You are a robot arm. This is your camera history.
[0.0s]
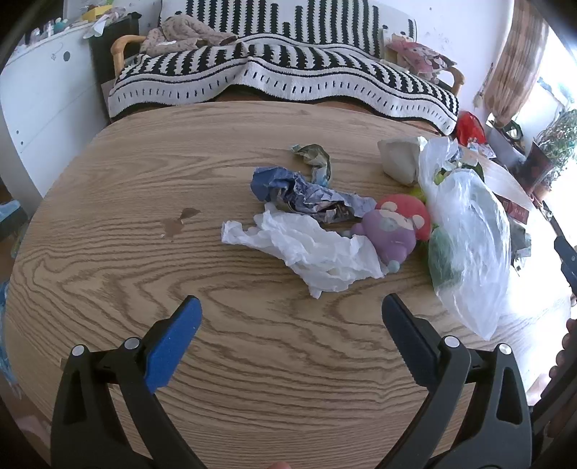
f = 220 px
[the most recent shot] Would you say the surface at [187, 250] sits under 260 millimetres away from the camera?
yes
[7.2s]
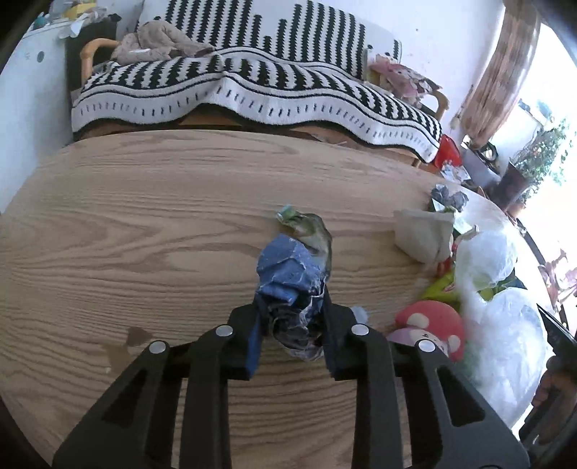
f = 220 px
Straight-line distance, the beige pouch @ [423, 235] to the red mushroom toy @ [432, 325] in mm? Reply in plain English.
Roughly 85 millimetres in a straight line.
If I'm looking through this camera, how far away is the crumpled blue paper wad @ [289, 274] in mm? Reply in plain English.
Around 97 millimetres.
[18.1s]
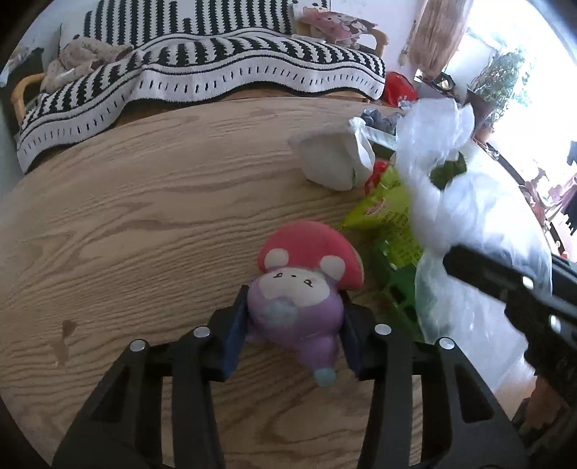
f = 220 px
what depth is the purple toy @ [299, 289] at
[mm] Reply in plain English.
The depth is 92 millimetres.
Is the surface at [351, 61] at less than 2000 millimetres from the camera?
yes
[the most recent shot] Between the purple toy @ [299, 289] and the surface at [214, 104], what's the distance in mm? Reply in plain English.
The distance is about 299 millimetres.
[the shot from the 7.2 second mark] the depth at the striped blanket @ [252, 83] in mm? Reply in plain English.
580 millimetres or so.
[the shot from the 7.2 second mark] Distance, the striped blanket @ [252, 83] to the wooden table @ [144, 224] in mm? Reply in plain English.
I'd say 630 millimetres.
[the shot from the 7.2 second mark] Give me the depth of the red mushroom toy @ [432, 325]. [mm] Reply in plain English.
119 millimetres from the camera.
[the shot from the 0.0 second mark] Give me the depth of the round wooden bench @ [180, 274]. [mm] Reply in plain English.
Roughly 160 millimetres.
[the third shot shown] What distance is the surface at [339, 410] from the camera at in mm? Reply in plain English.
Its depth is about 97 millimetres.
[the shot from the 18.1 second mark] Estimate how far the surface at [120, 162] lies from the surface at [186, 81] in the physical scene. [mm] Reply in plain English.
I'd say 530 millimetres.
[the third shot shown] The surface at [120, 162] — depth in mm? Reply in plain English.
183 millimetres.
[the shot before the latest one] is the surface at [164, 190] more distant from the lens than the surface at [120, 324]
yes
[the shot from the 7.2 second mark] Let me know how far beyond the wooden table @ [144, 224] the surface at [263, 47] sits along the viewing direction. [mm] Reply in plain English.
Close to 661 millimetres.
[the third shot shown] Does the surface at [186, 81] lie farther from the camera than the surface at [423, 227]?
yes
